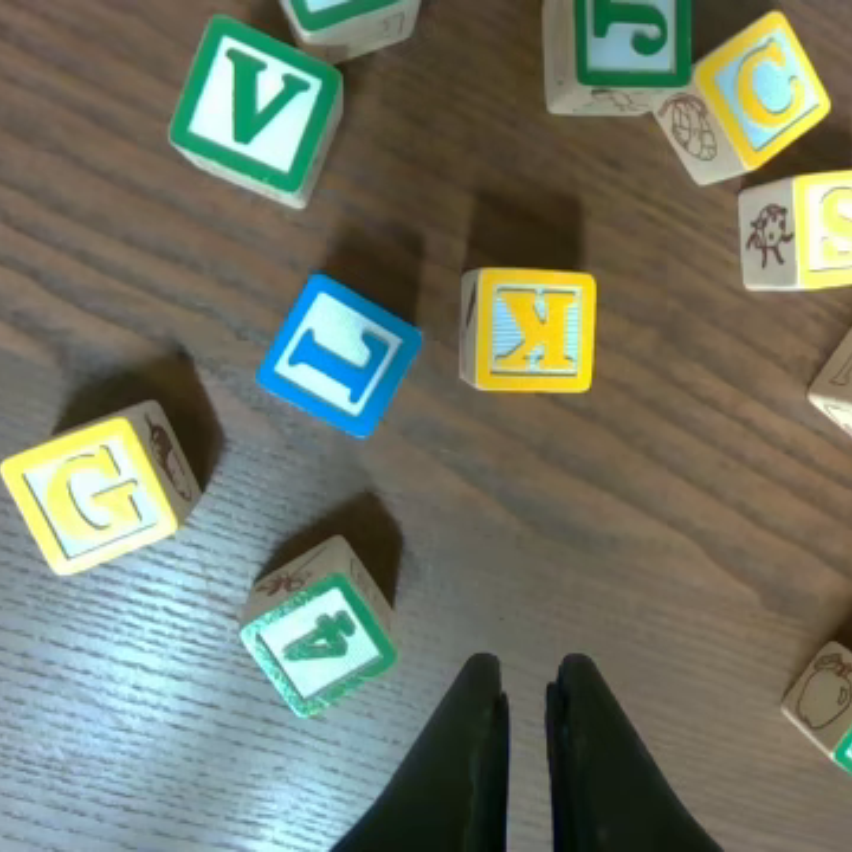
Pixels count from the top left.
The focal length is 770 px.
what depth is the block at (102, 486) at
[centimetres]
About 17.5 centimeters.

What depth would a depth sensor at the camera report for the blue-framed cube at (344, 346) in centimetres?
About 18.2 centimeters.

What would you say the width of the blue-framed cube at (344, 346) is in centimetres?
About 3.0 centimeters.

